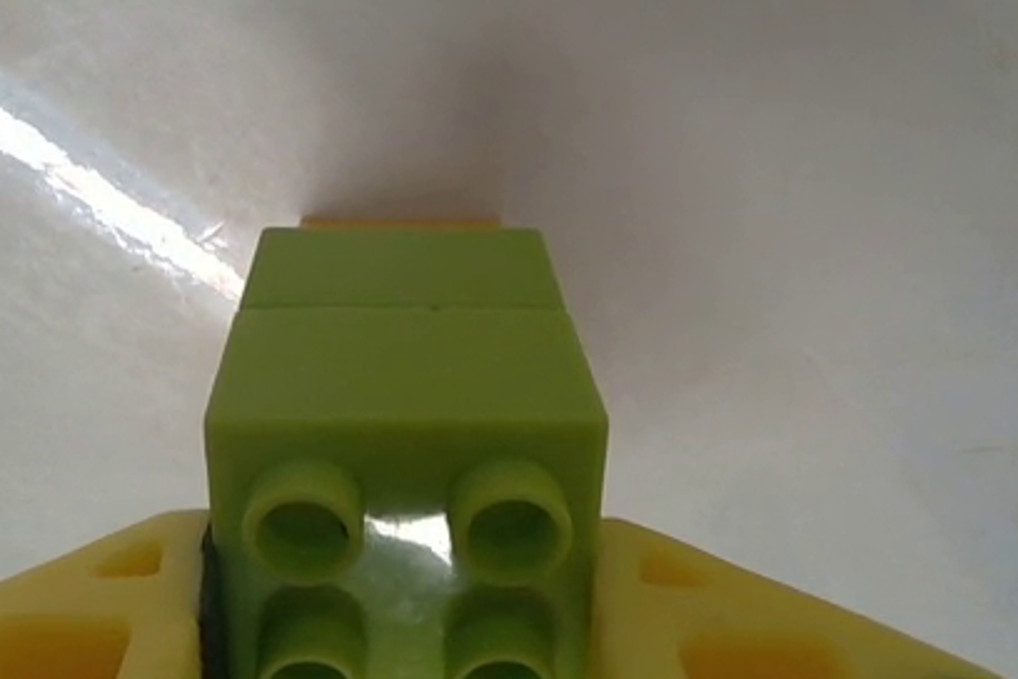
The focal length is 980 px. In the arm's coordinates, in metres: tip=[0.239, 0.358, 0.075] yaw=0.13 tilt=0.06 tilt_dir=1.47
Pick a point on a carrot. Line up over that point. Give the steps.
Carrot: pixel (405, 390)
Where the gripper would land: (401, 565)
Error right in the picture ≈ 0.000 m
Error up in the picture ≈ 0.022 m
Picture right, in the arm's axes = (cos(yaw), sin(yaw)) = (cos(0.13), sin(0.13)) = (0.992, 0.130)
Picture up, in the arm's axes = (-sin(yaw), cos(yaw)) = (-0.130, 0.992)
Move = error right × picture right + error up × picture up = 0.000 × (0.992, 0.130) + 0.022 × (-0.130, 0.992) = (-0.003, 0.022) m
Target = tip + move = (0.239, 0.358) + (-0.003, 0.022) = (0.236, 0.380) m
Distance to move = √((-0.003)² + 0.022²) = 0.022 m
Already lined up (within 0.02 m)? 0.022 ≥ 0.02, so no
